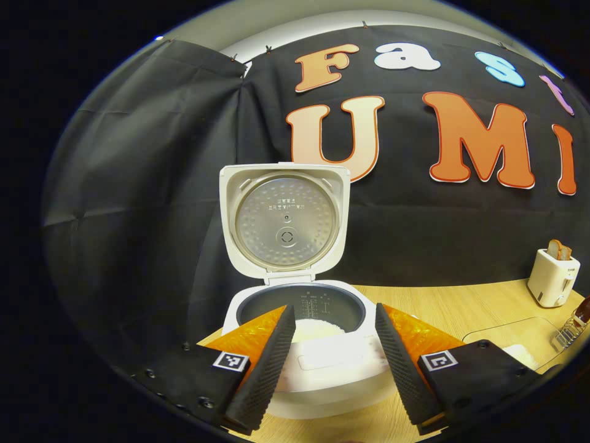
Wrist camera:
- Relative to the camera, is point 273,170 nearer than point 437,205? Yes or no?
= yes
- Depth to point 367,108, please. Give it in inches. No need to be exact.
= 17
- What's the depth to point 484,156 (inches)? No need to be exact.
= 11
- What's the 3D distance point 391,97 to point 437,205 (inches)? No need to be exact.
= 15
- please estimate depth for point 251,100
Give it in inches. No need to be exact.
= 29
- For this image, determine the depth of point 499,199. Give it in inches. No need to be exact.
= 12
